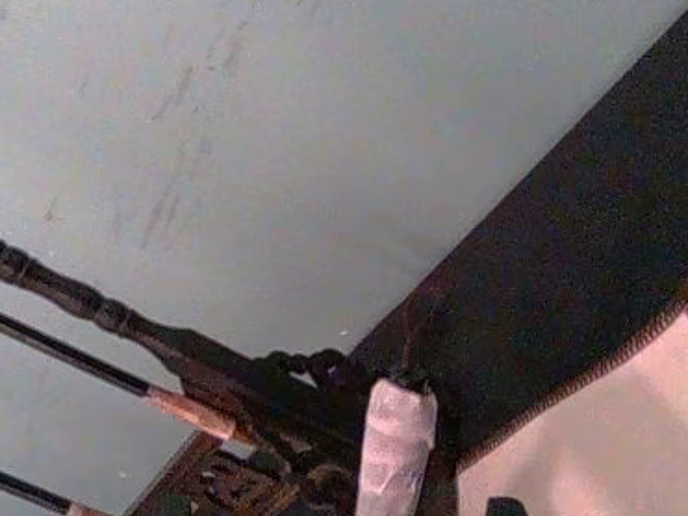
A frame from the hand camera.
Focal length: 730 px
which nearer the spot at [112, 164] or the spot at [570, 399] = spot at [570, 399]
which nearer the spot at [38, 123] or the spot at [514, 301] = spot at [514, 301]
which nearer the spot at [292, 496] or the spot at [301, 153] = spot at [292, 496]
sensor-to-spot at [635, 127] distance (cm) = 32.8
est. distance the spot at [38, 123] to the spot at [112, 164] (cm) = 4.7
